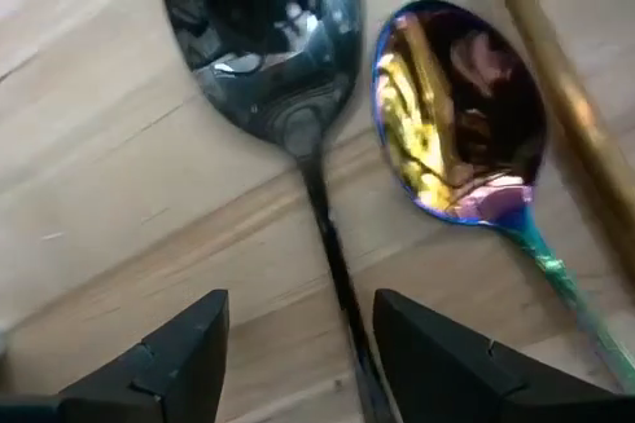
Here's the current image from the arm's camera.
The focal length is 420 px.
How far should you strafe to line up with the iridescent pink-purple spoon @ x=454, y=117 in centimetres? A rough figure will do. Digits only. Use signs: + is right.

3

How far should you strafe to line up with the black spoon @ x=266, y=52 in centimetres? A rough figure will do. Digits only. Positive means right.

-1

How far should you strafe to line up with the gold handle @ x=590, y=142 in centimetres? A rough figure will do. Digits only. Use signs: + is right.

7

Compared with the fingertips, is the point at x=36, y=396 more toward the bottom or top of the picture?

bottom

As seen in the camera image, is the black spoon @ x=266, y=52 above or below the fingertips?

above

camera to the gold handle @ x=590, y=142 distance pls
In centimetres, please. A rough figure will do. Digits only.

10

